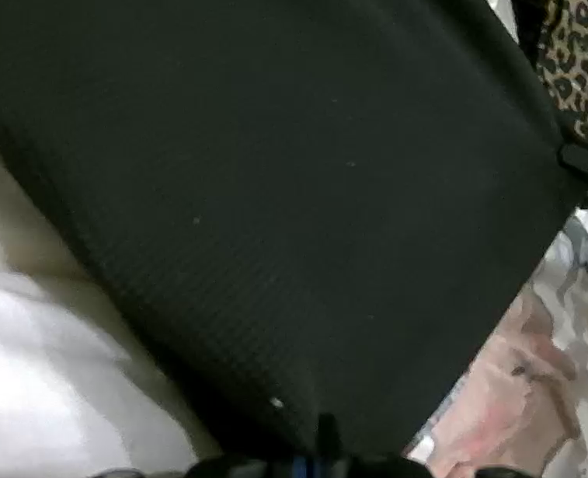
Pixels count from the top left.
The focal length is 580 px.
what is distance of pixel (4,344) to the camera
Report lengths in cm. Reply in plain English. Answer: Looks like 12.0 cm.
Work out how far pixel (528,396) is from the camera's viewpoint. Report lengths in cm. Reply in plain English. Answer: Estimated at 29.8 cm.
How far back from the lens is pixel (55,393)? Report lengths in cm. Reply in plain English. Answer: About 12.6 cm from the camera.
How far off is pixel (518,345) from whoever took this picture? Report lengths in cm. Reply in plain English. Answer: Pixel (518,345) sits about 30.0 cm away.
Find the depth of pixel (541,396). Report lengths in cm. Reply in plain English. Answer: About 30.8 cm from the camera.
